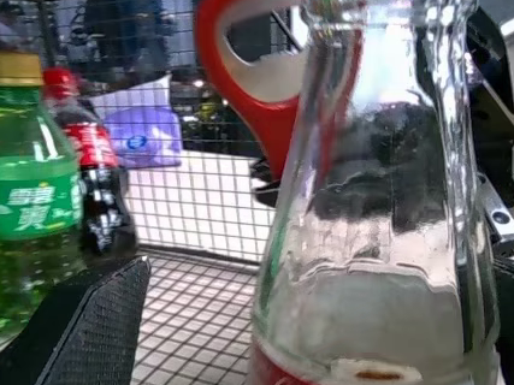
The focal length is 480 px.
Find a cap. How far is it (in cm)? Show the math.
Position in the image: (9, 69)
Edges: (11, 52), (11, 86)
Span in pixels = 86 - 52 = 34 px
Real span ≈ 1.8 cm
Distance from the camera = focal length · real span / span in pixels = 480 · 1.8 / 34 = 25.4 cm
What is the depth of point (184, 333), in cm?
28.2
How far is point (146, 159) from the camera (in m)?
0.682
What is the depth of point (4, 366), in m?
0.061
